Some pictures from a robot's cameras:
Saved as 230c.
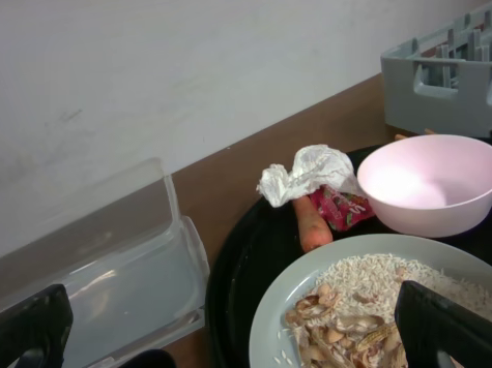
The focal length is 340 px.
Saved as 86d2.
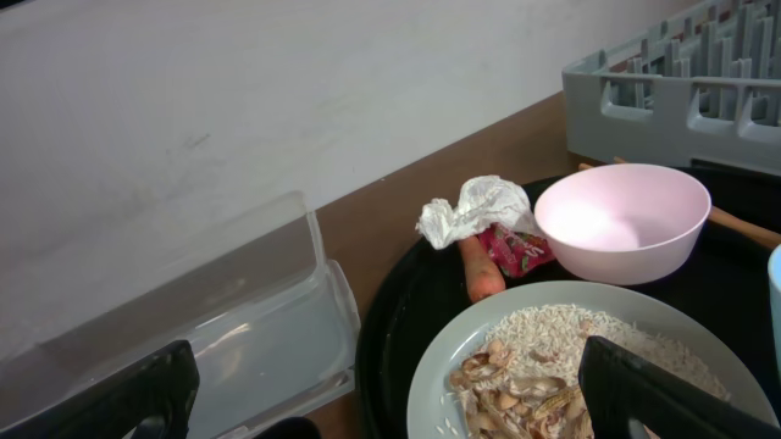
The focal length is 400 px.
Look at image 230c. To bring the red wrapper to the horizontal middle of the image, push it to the left.
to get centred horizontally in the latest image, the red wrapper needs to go left.
